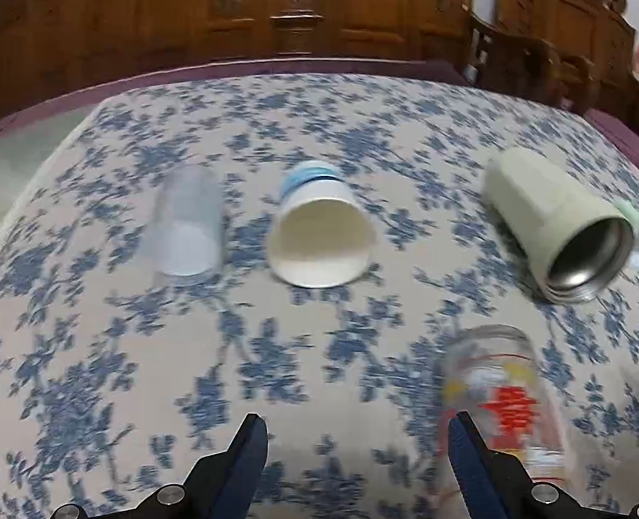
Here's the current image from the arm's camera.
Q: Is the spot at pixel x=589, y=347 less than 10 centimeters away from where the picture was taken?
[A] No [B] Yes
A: A
